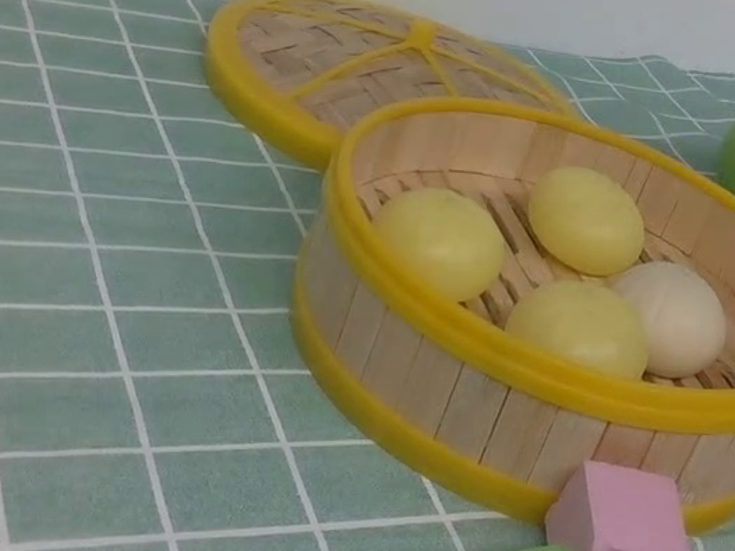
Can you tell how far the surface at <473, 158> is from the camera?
about 60.5 cm

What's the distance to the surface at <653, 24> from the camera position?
about 90.2 cm

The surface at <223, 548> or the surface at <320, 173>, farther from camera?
the surface at <320, 173>

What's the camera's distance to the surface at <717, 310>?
about 52.4 cm

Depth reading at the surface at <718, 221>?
about 59.6 cm

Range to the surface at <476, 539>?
about 43.9 cm

